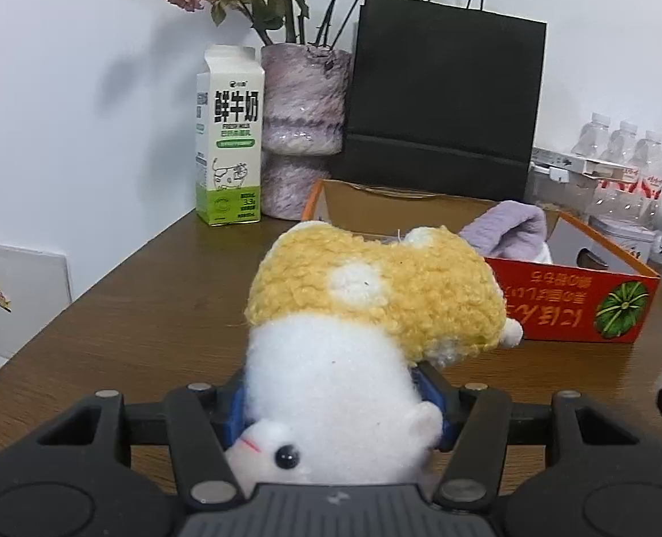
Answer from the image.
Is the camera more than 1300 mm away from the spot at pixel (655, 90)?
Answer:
No
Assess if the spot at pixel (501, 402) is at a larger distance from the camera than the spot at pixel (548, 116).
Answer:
No
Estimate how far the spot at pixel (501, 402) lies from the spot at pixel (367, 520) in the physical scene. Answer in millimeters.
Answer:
59
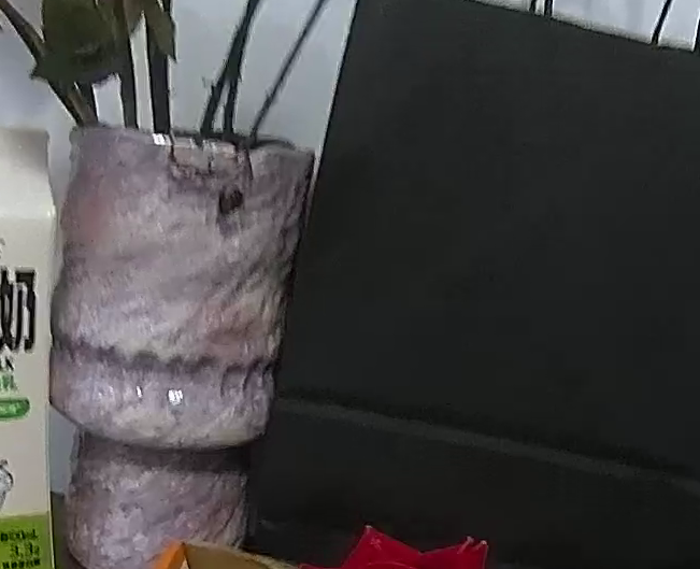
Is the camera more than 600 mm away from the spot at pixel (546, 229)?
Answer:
No
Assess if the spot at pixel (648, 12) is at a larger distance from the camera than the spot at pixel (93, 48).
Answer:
Yes
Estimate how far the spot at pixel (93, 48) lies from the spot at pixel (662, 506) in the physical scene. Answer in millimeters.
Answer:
345
